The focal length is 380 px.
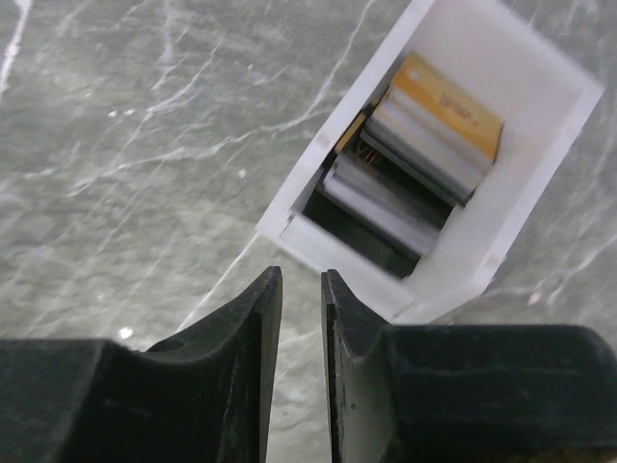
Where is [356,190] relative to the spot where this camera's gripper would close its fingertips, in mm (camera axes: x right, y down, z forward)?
(30, -42, 104)

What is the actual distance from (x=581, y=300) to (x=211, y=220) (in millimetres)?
294

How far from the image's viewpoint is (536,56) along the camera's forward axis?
22.1 centimetres

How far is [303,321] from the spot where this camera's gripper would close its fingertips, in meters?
0.13

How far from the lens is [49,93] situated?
24.5 cm

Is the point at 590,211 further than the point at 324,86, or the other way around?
the point at 590,211

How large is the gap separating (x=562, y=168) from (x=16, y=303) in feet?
1.33

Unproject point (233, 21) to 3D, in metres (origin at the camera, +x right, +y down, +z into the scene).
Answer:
(-0.058, -0.145, 0.264)

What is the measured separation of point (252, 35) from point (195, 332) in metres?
0.24

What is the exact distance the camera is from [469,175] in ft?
0.84

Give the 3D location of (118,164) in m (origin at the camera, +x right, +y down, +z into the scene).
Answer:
(-0.131, -0.043, 0.250)

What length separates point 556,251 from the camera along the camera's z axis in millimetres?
297

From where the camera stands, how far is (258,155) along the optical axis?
0.26 meters

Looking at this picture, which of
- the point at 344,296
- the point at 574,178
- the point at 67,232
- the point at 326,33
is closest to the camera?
the point at 344,296

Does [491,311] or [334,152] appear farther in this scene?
[491,311]

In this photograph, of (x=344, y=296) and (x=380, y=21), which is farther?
(x=380, y=21)

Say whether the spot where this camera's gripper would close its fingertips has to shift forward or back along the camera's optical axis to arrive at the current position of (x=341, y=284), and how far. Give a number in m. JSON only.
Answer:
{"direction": "back", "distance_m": 0.027}

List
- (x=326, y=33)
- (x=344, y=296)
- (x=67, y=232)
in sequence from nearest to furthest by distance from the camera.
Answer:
(x=344, y=296) < (x=67, y=232) < (x=326, y=33)

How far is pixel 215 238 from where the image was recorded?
259 mm

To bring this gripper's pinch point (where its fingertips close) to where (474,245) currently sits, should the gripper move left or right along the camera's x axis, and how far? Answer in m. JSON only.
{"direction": "right", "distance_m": 0.095}

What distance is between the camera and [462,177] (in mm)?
255

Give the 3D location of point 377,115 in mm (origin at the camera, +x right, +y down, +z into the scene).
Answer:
(40, -74, 248)

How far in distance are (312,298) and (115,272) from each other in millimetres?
133

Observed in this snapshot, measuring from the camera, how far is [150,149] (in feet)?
0.83

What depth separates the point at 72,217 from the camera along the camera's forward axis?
0.24 meters

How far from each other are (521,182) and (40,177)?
0.975 ft

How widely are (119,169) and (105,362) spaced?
0.820 feet
